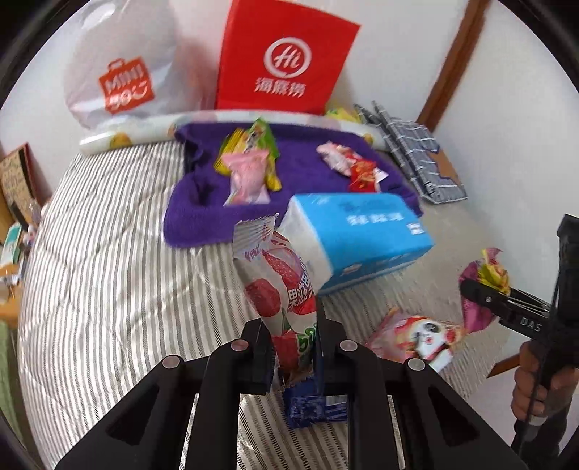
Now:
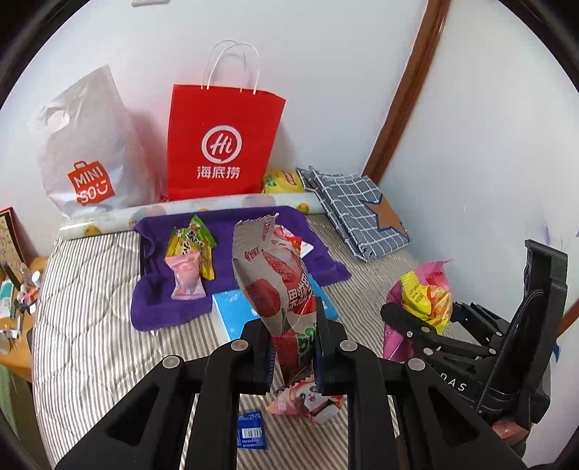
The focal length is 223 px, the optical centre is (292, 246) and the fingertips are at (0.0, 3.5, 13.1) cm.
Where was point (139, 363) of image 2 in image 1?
[168, 295]
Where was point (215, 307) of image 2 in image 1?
[295, 212]
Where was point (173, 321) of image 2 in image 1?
[225, 236]
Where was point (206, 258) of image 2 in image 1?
[270, 167]
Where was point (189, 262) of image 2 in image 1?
[254, 162]
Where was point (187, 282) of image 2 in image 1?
[250, 186]
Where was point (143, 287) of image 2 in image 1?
[186, 189]
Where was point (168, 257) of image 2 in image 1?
[226, 153]
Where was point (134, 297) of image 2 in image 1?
[171, 202]
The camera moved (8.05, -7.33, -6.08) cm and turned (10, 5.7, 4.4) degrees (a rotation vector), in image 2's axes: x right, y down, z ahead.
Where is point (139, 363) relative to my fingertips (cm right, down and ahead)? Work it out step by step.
Match in image 1: (168, 295)
Lens distortion: too large to triangulate
Depth by eye ≈ 21.0 cm
Right of the camera ≈ -20.1 cm
Down from the camera ≈ 15.5 cm
From the fingertips = (right, down, depth) − fingertips = (-20.1, 15.5, 21.0) − (0.0, 3.5, 13.1) = (-20.1, 12.0, 7.9) cm
Would closing now pinch that exact spot? no
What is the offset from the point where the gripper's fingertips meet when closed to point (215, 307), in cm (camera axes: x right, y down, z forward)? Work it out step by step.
Match in image 1: (295, 212)
Lens distortion: too large to triangulate
Depth by eye ≈ 26.3 cm
Right of the camera ≈ -9.7 cm
Down from the camera ≈ 7.8 cm
From the fingertips = (right, down, depth) − fingertips = (-9.7, 7.8, 26.3) − (0.0, 3.5, 13.1) = (-9.7, 4.3, 13.2) cm
Would closing now pinch that exact spot? no
